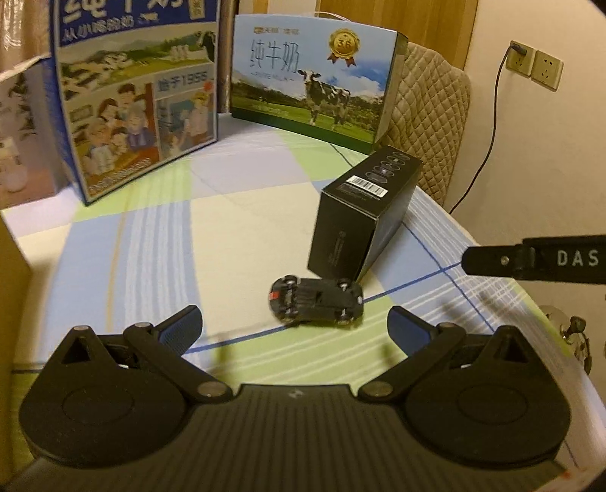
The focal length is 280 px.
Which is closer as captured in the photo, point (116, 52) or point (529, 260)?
point (529, 260)

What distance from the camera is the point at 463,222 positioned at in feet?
2.628

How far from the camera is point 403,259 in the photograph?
0.259m

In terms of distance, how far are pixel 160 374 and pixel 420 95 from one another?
72.7cm

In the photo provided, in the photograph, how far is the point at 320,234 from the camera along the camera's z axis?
0.205m

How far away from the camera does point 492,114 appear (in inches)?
23.56

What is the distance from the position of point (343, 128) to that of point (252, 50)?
0.681ft

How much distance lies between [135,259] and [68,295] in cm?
7.3

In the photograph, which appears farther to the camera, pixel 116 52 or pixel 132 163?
pixel 132 163

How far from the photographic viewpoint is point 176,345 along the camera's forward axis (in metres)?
0.109

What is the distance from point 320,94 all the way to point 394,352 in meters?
0.373

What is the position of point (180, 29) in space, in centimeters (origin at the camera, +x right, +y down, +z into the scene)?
(-13.7, -24.8, 24.4)

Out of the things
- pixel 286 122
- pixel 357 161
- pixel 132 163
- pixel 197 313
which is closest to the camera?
pixel 197 313

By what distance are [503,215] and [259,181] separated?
720 millimetres

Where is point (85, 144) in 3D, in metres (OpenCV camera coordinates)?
(-0.227, -0.102, 0.228)

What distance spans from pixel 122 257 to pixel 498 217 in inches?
34.54

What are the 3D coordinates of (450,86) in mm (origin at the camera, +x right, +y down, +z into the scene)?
(413, -408, 590)

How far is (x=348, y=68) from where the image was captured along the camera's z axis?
13.81 inches

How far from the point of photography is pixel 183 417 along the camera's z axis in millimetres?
48

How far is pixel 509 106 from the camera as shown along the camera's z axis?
1.765 ft

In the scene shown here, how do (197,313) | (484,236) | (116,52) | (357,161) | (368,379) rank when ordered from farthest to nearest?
(484,236)
(357,161)
(116,52)
(368,379)
(197,313)

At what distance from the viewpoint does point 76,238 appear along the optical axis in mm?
227

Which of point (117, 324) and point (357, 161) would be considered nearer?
point (117, 324)
